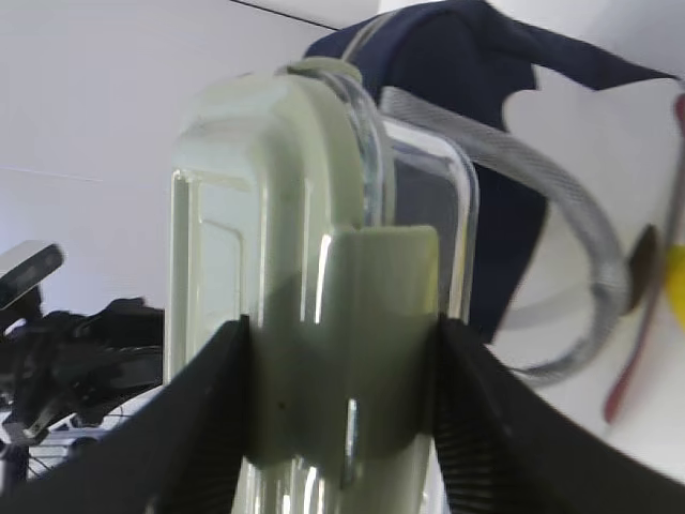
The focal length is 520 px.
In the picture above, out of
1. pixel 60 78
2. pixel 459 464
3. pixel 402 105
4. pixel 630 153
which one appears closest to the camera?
pixel 459 464

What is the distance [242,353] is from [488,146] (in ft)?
0.542

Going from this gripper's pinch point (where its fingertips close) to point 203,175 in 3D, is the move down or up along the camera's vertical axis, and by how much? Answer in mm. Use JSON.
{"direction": "up", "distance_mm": 42}

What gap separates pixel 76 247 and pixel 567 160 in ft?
3.009

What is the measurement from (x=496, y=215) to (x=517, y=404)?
17.3 centimetres

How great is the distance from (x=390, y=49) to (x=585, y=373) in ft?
0.696

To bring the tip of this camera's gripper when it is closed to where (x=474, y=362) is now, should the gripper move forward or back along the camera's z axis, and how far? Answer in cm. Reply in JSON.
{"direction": "back", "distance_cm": 2.8}

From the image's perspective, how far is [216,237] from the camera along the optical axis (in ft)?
0.452

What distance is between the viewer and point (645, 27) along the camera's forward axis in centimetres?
35.3

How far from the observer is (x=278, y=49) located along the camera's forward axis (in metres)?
1.062

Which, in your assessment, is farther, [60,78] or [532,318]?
[60,78]

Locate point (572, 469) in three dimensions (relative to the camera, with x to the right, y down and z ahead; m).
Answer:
(0.027, 0.028, 0.064)

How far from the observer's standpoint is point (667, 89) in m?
0.311

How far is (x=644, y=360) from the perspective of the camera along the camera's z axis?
326 millimetres

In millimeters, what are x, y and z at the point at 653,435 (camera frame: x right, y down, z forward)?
(188, 121, 322)

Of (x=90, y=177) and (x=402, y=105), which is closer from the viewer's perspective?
(x=402, y=105)

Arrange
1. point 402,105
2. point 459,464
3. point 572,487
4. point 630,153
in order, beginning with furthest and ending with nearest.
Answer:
point 630,153, point 402,105, point 459,464, point 572,487

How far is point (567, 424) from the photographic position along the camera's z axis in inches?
2.99

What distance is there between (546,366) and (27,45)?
994mm

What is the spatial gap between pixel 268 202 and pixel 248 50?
3.327ft

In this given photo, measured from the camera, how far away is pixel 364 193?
103 millimetres

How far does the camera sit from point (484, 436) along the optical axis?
77 mm

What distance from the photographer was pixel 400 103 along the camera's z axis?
22.5 centimetres

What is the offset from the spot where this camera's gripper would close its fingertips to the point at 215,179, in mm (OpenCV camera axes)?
(-32, -40, 14)

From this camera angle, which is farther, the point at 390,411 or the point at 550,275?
the point at 550,275

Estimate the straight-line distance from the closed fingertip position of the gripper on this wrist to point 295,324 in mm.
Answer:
21

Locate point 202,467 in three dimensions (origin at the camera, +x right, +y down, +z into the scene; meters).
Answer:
(-0.020, 0.032, 0.073)
